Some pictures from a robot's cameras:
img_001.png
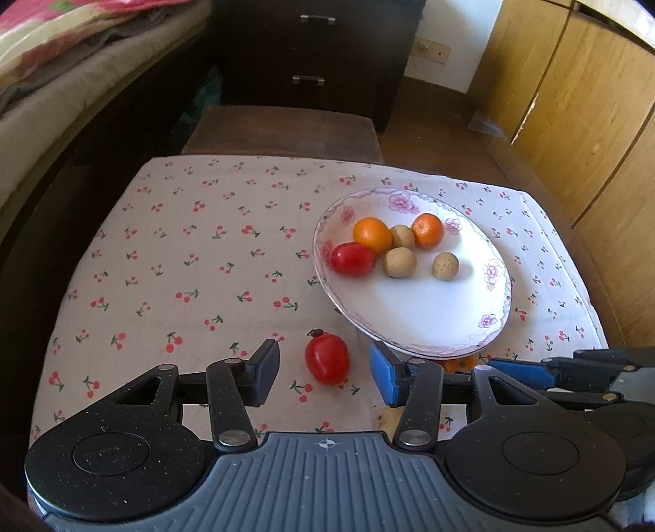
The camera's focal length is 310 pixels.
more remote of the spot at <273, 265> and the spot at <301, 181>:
The spot at <301, 181>
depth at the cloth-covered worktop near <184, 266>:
0.247 metres
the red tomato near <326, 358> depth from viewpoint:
0.197 metres
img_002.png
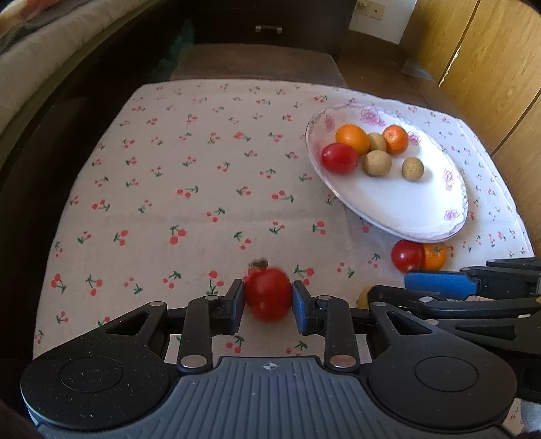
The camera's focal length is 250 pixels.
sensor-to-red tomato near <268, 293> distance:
0.139 metres
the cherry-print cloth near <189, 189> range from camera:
0.209 metres
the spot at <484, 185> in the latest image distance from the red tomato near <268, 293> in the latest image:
0.358 metres
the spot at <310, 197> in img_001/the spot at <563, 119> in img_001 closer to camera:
The spot at <310, 197> in img_001
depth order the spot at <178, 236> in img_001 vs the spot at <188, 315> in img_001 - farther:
The spot at <178, 236> in img_001
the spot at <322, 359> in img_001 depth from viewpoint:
0.197 metres
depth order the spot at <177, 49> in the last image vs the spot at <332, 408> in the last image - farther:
The spot at <177, 49> in the last image
